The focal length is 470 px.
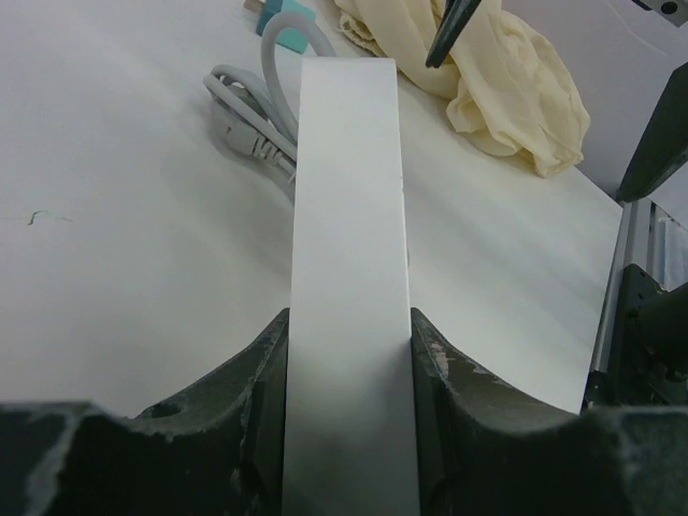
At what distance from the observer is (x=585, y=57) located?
57.6 centimetres

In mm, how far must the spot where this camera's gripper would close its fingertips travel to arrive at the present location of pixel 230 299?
113

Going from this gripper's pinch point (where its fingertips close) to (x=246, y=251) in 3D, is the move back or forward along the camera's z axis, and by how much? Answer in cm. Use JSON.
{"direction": "forward", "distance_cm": 11.7}

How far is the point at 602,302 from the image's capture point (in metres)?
0.408

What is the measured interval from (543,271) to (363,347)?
32.7 centimetres

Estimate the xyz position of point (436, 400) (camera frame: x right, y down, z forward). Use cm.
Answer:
(1.8, 2.7, 8.7)

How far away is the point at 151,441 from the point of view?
0.140 feet

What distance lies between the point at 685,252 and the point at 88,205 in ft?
2.114

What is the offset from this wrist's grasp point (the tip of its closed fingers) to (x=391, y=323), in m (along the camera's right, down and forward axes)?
(0.009, -0.003, -0.034)

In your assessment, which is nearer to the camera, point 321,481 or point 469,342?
point 321,481

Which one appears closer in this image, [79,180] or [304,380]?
[304,380]

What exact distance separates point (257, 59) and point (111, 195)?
0.194 meters

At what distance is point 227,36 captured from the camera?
1.261ft

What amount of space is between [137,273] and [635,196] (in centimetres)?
22.2

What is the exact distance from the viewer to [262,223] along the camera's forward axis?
0.285 meters

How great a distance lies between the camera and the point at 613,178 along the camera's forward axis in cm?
62.8

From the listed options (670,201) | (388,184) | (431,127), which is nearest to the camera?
(388,184)

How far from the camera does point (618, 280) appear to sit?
440mm

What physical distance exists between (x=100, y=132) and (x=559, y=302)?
353mm

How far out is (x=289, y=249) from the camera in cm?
28.2

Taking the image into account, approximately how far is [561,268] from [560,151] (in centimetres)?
14.3

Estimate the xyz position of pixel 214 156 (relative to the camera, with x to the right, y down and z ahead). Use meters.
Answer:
(-0.082, -0.065, 0.299)

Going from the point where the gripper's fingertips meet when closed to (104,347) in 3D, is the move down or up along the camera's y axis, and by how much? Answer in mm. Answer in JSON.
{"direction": "down", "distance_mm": 20}

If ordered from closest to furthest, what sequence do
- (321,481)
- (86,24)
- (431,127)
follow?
(321,481) → (86,24) → (431,127)

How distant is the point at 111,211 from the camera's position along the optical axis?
243 millimetres

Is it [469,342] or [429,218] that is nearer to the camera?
[469,342]

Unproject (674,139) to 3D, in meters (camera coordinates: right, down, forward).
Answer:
(0.122, -0.044, 0.166)
